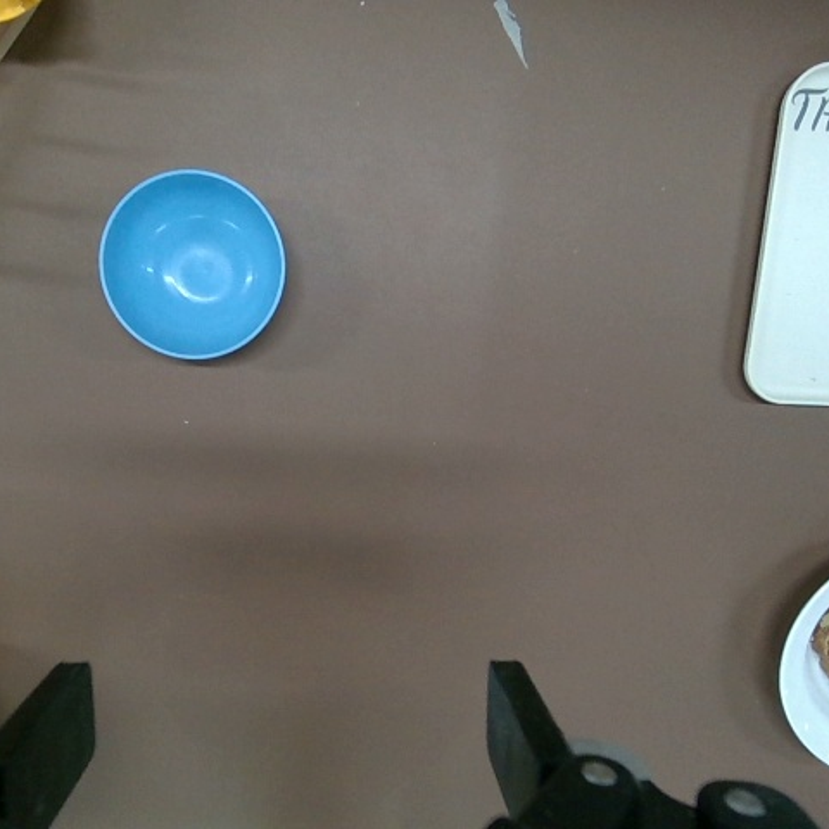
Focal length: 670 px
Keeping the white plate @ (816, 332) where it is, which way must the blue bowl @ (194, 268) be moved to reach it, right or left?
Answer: right
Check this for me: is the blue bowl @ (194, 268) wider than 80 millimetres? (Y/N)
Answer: Y
